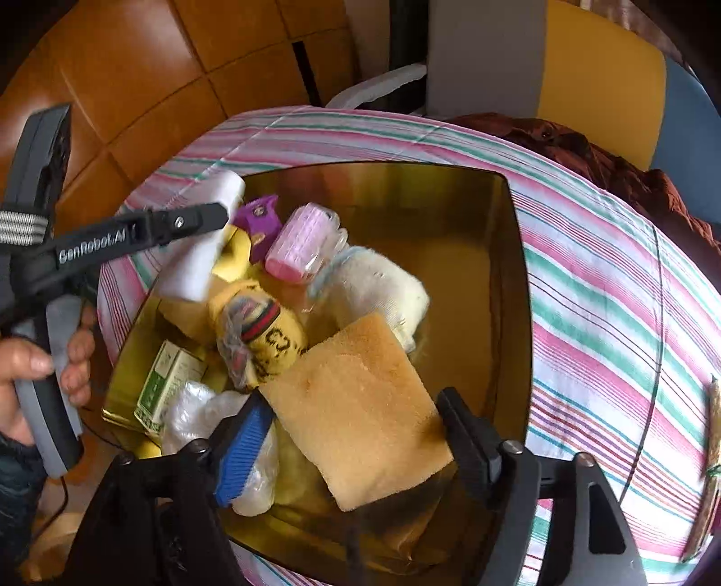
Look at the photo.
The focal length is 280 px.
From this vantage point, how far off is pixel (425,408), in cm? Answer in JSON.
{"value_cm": 10}

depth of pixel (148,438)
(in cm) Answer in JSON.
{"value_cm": 18}

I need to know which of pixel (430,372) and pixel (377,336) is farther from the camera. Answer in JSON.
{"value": "pixel (430,372)"}

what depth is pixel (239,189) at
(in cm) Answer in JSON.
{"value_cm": 17}

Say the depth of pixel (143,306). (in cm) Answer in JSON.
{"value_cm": 19}

